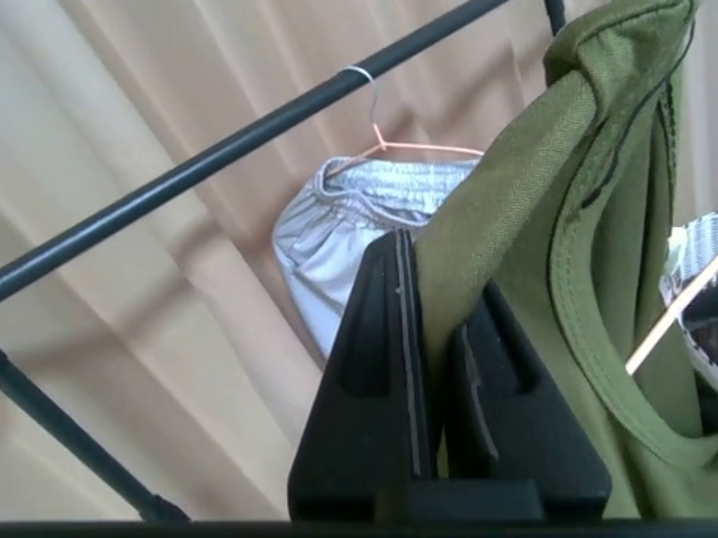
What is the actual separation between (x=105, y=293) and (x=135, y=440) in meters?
0.202

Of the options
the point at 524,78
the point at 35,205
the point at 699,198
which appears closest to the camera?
the point at 35,205

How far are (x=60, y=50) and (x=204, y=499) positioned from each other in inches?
24.81

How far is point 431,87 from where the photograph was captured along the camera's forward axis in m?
0.787

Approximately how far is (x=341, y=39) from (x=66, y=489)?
716 mm

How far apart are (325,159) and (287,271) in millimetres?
167

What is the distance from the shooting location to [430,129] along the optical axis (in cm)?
80.4

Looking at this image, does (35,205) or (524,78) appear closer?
(35,205)

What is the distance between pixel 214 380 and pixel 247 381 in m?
0.047

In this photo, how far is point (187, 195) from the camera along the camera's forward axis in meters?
0.558

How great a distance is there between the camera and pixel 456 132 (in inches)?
32.77

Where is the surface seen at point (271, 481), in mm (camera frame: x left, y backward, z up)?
(152, -857, -368)

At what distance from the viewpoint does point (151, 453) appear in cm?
68.7

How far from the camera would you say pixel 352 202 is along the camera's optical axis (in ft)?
1.886

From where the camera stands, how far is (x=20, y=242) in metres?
0.570

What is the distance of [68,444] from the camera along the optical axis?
44.9 cm

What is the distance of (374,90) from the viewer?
68.6 cm

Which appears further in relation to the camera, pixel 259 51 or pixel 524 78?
pixel 524 78

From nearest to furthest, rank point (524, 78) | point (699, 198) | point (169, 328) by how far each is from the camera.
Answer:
1. point (169, 328)
2. point (524, 78)
3. point (699, 198)

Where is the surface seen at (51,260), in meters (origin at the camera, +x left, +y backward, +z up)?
(0.243, -0.398, 0.007)

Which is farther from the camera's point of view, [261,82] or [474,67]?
[474,67]

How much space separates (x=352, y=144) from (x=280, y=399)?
0.390 meters

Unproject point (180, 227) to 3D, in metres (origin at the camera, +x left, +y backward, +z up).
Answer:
(0.204, -0.571, 0.047)
